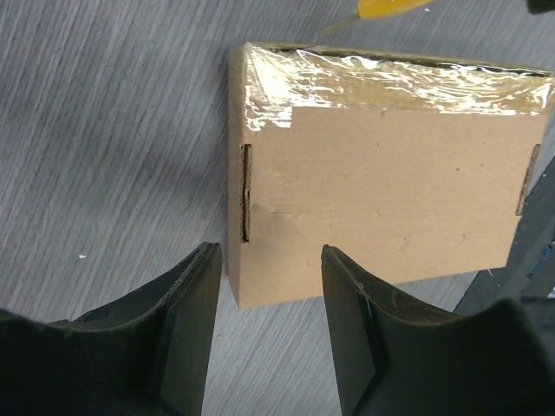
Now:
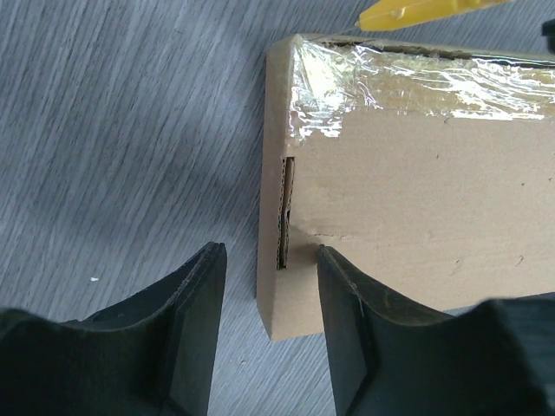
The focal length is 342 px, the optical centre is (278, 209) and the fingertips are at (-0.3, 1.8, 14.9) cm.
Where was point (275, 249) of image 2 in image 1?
[238, 224]
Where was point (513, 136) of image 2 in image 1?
[444, 127]
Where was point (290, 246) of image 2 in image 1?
[252, 222]
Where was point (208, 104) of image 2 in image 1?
[179, 102]
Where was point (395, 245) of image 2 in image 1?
[346, 223]
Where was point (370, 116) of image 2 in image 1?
[315, 109]
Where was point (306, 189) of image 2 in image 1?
[263, 172]
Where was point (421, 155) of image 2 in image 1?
[363, 143]
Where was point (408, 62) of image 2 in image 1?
[345, 64]
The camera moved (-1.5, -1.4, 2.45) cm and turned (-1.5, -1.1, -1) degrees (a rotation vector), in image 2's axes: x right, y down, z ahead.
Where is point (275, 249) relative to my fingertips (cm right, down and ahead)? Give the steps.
In image 1: (238, 224)
Lens distortion: small
Without the rotation = (238, 224) rotated by (1.5, 1.1, 1) degrees = (244, 214)
Disparity in y = 214 - 249 = -35 px
Pixels from centre = 214 - 209 = 5 px
Depth = (focal length * move down - pixels from centre * move ahead) / disparity = (342 * (-1.4) - 5 * 2.45) / (-35) = (-478.8 - 12.25) / (-35) = -491.05 / (-35) = 14.0 cm
Right of the camera = (x - centre x) * depth / focal length = (275 - 278) * 14.0 / 342 = -0.1 cm
Down from the camera = (y - centre y) * depth / focal length = (249 - 209) * 14.0 / 342 = 1.6 cm
Offset = (right, down, depth) - fingertips = (-0.1, 1.6, 14.0) - (-0.3, 1.8, 14.9) = (0.2, -0.2, -0.9) cm
Between the fingers? yes
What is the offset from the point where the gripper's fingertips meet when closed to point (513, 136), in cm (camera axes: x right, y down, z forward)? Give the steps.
In image 1: (444, 127)
Lens distortion: small
Without the rotation = (444, 127) rotated by (1.5, 1.1, 1) degrees = (455, 120)
Disparity in x = 455 - 513 = -58 px
Pixels from centre = 455 - 278 = 177 px
Depth = (focal length * move right - pixels from centre * move ahead) / disparity = (342 * (-1.5) - 177 * 2.45) / (-58) = (-513 - 433.65) / (-58) = -946.65 / (-58) = 16.3 cm
Right of the camera ≈ 11.4 cm
Down from the camera ≈ -3.6 cm
Offset = (right, down, depth) - fingertips = (11.4, -3.6, 16.3) - (-0.3, 1.8, 14.9) = (11.7, -5.4, 1.4) cm
Between the fingers? no
